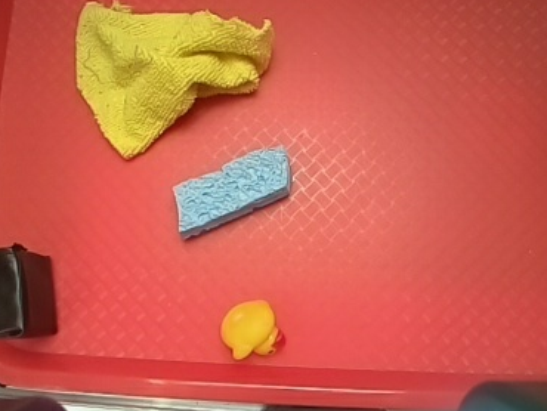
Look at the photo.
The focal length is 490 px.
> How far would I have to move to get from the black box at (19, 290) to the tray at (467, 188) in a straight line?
291 mm
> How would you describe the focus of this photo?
Slightly soft
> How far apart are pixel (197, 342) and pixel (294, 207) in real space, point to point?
107 mm
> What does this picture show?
It shows a red textured tray seen from above, holding a crumpled yellow cloth, a light blue sponge-like block, a small yellow rubber-duck-like toy and a black boxy object at the left edge.
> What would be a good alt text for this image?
A yellow cloth, a blue sponge-like block, a small yellow toy and a black object on a red tray.
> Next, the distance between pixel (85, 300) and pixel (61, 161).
94 mm
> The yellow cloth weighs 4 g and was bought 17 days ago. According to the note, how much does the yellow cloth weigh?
4 g
